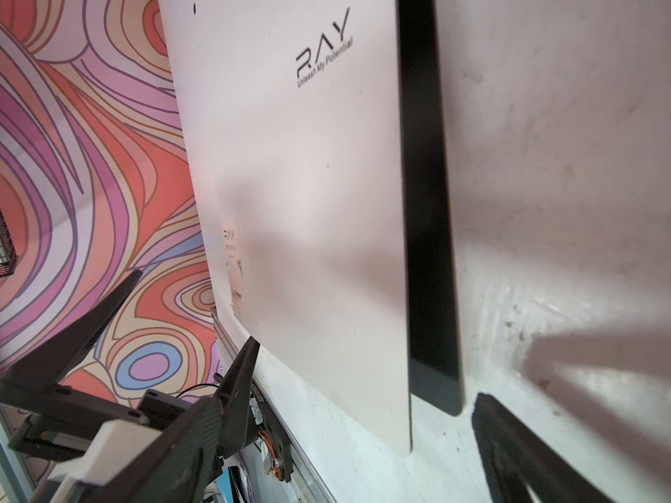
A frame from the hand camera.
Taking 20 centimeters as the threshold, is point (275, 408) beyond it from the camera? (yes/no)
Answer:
Yes.
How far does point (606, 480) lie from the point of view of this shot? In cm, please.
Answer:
8.2 centimeters.
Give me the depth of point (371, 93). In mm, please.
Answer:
108 millimeters.
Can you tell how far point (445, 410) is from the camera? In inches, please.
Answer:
5.1 inches.
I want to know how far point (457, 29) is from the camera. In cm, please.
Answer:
9.1 centimeters.
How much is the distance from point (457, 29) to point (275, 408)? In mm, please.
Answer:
415 millimeters.
